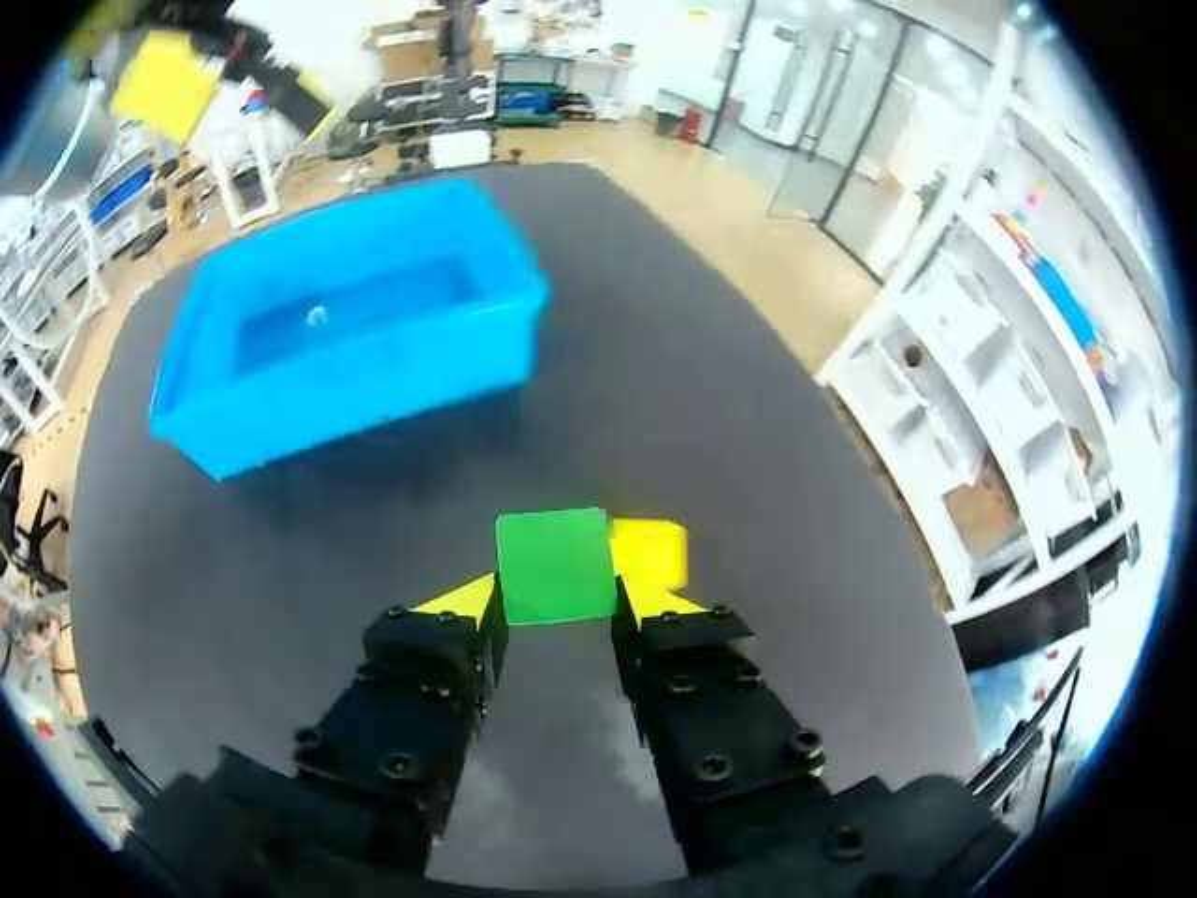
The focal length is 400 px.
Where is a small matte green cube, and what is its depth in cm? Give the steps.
Position in the image: (554, 552)
Endpoints: (500, 571), (612, 562)
Apparent size = √((612 − 500)² + (571 − 562)²) = 112 px
Physical size ≈ 3.0 cm
Distance from the camera = focal length × physical size / apparent size = 400 × 3.0 / 112 = 10.7 cm
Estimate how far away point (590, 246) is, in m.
0.336
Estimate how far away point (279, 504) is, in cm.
17.8
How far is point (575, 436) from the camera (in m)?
0.226
